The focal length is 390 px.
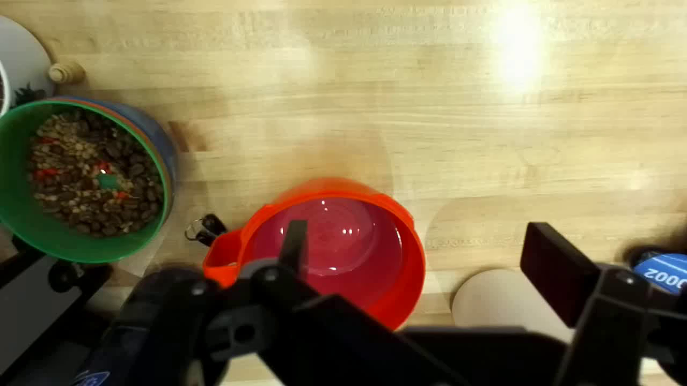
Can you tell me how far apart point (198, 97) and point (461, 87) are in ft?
0.68

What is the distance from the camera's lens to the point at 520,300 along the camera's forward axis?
1.107ft

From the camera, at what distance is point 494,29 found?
0.985 feet

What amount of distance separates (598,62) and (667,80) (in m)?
0.07

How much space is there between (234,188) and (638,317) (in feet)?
0.98

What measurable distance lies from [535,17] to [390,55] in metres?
0.11

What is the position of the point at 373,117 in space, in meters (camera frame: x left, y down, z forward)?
(-0.024, -0.062, 0.322)

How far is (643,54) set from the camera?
1.033 ft

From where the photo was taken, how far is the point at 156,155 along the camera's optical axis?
0.27m

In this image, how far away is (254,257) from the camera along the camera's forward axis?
310 mm

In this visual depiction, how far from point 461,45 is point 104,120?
10.58 inches

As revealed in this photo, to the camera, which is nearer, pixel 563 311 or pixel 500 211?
pixel 563 311

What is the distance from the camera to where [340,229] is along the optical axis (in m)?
0.35

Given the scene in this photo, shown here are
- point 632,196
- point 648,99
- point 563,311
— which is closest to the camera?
point 563,311

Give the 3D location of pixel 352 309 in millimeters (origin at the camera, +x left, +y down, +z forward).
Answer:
(-2, 27, 92)

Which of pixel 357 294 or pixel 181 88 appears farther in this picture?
pixel 357 294

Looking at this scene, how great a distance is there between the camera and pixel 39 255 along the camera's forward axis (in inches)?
11.56

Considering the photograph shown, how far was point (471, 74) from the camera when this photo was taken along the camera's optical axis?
1.027 feet

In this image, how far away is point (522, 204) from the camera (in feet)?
1.19

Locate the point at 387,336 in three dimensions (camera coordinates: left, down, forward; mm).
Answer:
(-9, 30, 84)

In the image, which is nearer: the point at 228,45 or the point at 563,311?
the point at 563,311

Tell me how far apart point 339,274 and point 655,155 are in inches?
11.95

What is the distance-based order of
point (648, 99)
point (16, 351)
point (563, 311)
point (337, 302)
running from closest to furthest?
point (337, 302) < point (563, 311) < point (16, 351) < point (648, 99)
